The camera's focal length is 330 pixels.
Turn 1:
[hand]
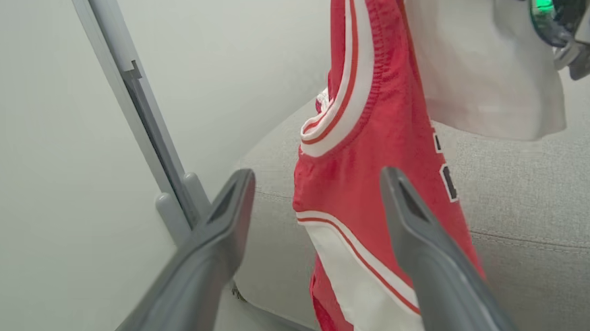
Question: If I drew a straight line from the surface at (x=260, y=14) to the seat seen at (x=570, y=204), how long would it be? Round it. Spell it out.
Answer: eighty-seven centimetres

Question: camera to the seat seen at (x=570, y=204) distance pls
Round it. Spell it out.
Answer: twenty-eight centimetres

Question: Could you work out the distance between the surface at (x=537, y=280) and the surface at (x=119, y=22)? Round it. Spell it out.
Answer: seventy-two centimetres

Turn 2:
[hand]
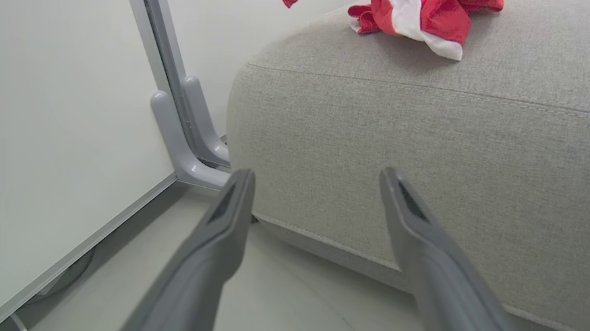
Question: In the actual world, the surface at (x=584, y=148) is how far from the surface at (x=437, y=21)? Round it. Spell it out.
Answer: fifteen centimetres

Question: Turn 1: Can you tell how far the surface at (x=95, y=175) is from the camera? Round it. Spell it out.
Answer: fifty-nine centimetres

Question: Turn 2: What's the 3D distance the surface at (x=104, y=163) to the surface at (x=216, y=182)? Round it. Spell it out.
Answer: nineteen centimetres

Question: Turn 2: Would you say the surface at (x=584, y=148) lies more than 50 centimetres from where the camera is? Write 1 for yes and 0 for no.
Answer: 0

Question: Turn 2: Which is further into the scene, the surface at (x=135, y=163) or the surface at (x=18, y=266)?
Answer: the surface at (x=135, y=163)

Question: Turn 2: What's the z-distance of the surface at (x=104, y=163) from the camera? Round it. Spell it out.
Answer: fifty-five centimetres

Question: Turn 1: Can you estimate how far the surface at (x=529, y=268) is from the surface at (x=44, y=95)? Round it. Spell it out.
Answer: sixty-six centimetres

